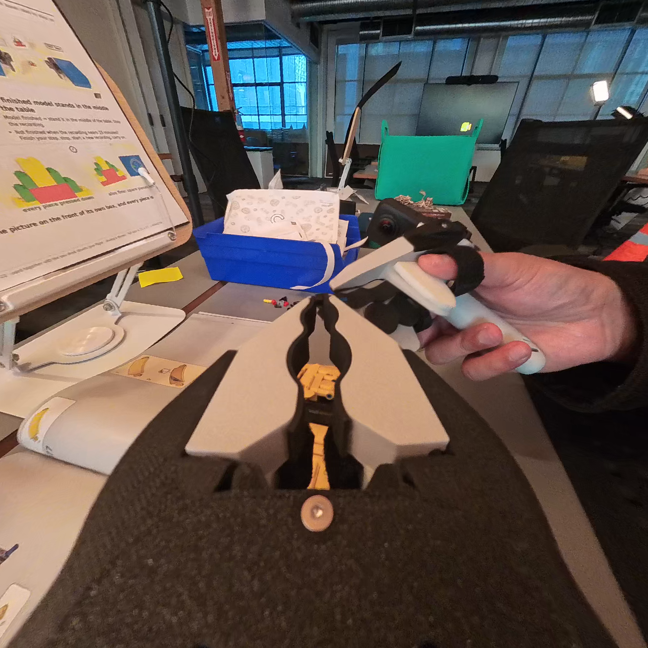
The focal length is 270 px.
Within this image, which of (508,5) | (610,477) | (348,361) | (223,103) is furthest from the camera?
(508,5)

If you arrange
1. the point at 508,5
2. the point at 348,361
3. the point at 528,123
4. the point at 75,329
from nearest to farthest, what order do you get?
the point at 348,361 → the point at 75,329 → the point at 528,123 → the point at 508,5

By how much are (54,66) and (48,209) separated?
0.166 metres

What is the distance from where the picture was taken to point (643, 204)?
2806mm

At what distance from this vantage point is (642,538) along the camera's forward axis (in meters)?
0.188

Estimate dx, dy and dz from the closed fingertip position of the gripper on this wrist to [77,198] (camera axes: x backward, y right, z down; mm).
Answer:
(-132, -259, -117)

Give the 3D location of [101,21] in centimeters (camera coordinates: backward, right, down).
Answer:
(-325.5, -266.5, -362.2)

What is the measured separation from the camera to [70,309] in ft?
4.997

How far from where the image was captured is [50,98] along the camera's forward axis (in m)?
0.280

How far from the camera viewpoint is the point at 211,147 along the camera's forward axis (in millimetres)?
1217

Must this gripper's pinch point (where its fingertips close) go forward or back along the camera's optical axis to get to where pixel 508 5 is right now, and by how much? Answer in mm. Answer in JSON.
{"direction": "forward", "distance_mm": 3965}

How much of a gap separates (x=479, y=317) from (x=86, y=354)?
454 mm

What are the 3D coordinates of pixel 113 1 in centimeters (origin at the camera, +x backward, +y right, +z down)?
(-330.9, -256.5, -392.1)

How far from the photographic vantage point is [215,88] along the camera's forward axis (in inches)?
140.12

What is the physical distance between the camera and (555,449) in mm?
262

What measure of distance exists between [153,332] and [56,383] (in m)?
0.120

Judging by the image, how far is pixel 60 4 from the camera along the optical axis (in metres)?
2.831

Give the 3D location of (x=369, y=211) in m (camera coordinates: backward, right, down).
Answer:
(-1.142, 0.189, -0.474)

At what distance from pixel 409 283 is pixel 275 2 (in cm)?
654.6

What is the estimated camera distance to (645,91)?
4678 mm

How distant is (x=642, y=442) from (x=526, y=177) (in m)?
1.160

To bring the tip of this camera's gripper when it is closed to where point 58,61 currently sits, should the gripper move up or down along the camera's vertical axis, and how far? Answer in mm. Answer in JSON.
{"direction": "up", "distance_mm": 267}

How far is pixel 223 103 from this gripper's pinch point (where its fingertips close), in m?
4.749

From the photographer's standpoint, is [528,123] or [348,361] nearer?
[348,361]

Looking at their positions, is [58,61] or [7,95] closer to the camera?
[7,95]

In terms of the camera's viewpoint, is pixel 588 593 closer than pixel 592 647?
No

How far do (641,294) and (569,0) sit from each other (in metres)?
6.870
